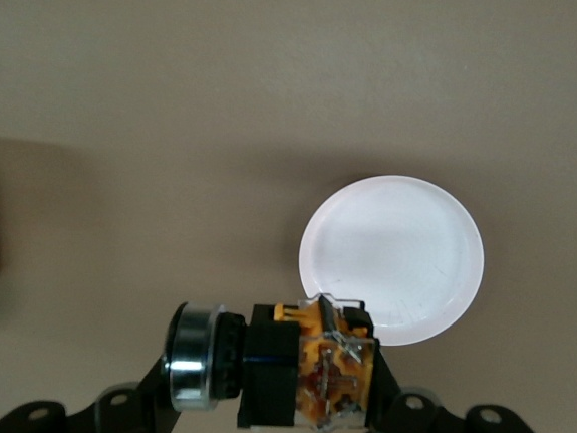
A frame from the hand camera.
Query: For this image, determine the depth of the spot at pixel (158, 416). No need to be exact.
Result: 12 centimetres
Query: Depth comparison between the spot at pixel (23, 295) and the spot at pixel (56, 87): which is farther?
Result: The spot at pixel (23, 295)
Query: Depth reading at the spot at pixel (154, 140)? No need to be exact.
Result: 42 centimetres
